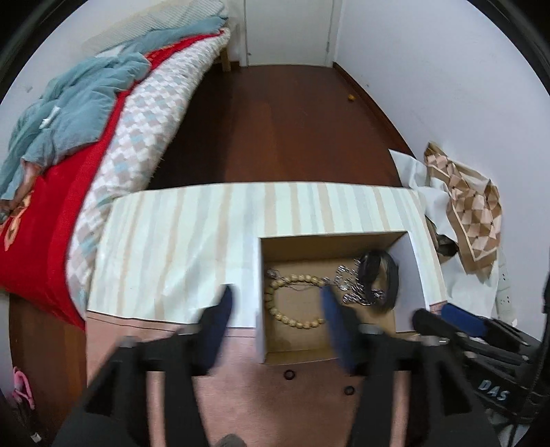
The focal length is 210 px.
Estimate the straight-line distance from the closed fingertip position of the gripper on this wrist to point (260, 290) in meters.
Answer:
0.060

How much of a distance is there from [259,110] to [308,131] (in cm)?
36.4

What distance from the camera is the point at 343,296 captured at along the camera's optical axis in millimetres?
246

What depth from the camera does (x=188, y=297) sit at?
0.241m

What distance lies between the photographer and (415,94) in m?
0.747

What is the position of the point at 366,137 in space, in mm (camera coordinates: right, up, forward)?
(537, 573, 1082)

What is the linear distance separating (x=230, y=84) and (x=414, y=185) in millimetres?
1534

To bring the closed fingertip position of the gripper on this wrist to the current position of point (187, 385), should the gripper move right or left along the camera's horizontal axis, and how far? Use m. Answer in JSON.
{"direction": "left", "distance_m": 0.027}

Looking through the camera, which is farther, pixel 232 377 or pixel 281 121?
pixel 281 121

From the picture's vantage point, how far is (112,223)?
0.934 ft

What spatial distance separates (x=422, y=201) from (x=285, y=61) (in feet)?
6.783

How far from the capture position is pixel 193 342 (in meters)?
0.071

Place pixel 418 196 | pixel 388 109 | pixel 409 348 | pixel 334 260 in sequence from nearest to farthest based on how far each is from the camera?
pixel 409 348
pixel 334 260
pixel 418 196
pixel 388 109

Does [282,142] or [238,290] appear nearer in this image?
[238,290]

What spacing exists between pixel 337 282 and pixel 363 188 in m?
0.170

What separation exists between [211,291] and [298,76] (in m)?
1.902

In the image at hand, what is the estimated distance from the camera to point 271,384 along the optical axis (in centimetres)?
20.0

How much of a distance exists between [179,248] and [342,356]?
255 millimetres

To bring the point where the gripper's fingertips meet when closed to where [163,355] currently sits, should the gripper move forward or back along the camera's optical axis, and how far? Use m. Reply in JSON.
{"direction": "back", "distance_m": 0.071}

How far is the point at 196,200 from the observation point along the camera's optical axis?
308mm

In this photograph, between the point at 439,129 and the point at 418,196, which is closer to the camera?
the point at 418,196

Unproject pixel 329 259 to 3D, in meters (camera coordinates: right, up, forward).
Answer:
(0.069, -0.034, 0.268)

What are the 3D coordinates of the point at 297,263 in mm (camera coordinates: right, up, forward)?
(27, -38, 265)

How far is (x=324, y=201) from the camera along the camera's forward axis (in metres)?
0.312

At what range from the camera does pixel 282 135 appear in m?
1.047

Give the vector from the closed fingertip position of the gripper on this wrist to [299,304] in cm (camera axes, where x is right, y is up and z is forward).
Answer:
(2.8, -5.0, 11.2)

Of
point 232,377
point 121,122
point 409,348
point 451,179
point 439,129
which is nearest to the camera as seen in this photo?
point 409,348
